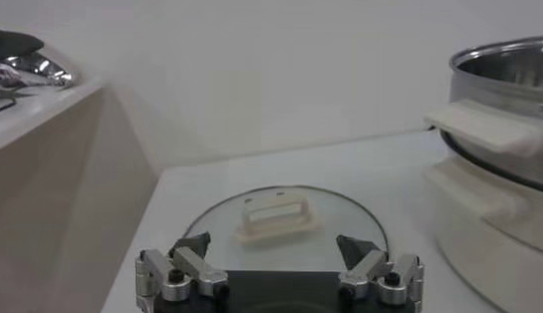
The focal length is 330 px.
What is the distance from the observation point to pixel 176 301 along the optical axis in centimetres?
13.9

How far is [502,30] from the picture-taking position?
25.53 inches

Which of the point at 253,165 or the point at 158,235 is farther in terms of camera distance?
the point at 253,165

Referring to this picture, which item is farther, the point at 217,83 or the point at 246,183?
the point at 217,83

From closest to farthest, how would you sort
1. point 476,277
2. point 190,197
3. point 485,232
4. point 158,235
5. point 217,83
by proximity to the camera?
point 485,232 → point 476,277 → point 158,235 → point 190,197 → point 217,83

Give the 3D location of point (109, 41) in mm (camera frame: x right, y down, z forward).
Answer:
(-299, -211, 592)

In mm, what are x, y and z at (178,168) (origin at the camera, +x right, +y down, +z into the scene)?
(-196, 26, 685)

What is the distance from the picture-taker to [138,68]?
2.027 ft

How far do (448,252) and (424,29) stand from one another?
1.475 feet

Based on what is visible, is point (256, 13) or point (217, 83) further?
point (217, 83)

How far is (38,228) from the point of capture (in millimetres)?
747

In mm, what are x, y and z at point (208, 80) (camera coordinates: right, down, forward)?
(-124, -149, 640)

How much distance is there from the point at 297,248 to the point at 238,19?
417 mm

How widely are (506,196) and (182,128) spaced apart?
0.563 m

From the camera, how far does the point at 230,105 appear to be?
664mm

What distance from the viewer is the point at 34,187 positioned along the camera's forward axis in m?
0.703

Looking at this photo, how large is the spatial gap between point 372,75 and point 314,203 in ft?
1.015

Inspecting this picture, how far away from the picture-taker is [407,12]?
2.029ft

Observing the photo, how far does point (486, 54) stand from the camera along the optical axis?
1.253ft

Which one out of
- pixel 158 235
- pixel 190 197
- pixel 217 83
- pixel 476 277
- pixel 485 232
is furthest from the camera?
pixel 217 83

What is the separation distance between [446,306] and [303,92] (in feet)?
1.475

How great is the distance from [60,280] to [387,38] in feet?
3.131

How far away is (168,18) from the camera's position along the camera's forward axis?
586mm
